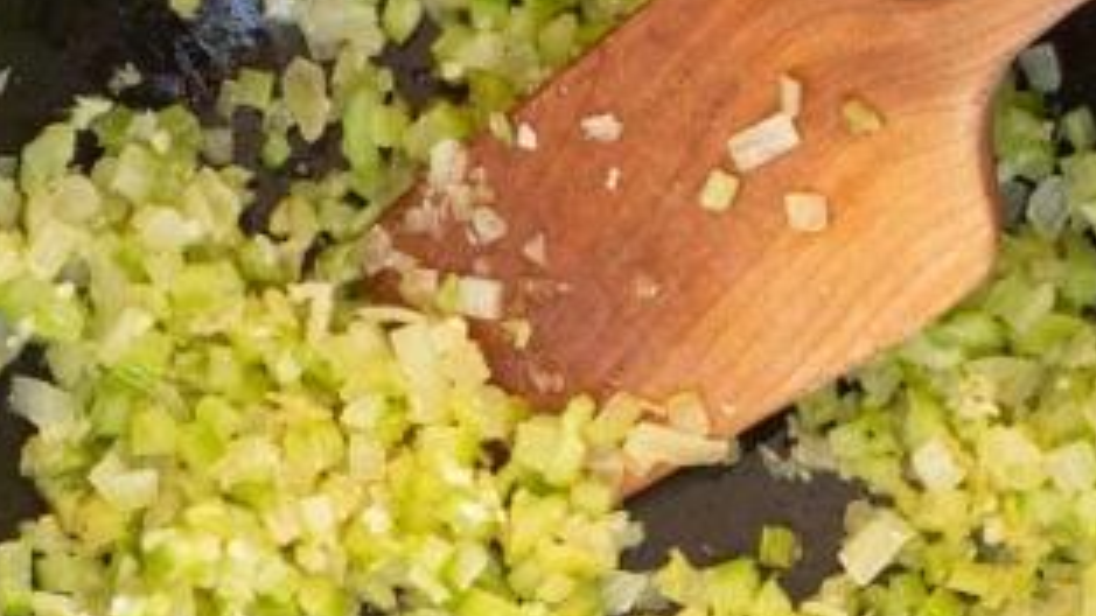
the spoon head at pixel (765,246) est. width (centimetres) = 7.2
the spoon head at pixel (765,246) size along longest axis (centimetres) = 10.9
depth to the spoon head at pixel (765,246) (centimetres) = 70.5
